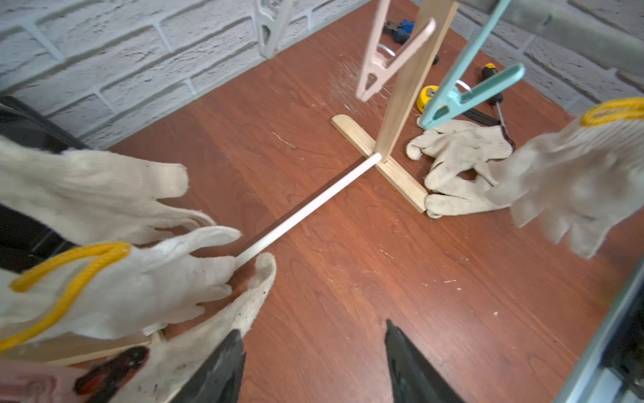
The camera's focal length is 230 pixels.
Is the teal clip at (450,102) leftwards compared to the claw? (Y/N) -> N.
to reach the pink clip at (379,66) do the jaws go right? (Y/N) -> Y.
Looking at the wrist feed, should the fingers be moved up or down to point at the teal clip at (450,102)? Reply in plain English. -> Camera frame says up.
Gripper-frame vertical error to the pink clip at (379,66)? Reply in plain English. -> For the arm to point straight at the pink clip at (379,66), its up/down shift in the gripper frame is 99 mm up.
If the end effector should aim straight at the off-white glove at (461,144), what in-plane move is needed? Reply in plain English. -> 256 mm to the right and 1 mm up, then it's aligned.
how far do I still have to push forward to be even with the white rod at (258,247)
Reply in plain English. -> The white rod at (258,247): 209 mm.
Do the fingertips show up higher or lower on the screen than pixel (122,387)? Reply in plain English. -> In the shot, the fingertips appear higher than pixel (122,387).
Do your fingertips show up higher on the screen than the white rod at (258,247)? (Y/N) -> N.
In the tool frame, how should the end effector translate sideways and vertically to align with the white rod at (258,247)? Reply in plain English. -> The alignment correction needed for the white rod at (258,247) in the gripper's own frame is 86 mm to the left and 109 mm down.
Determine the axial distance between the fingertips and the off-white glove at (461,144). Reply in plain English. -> 340 mm.
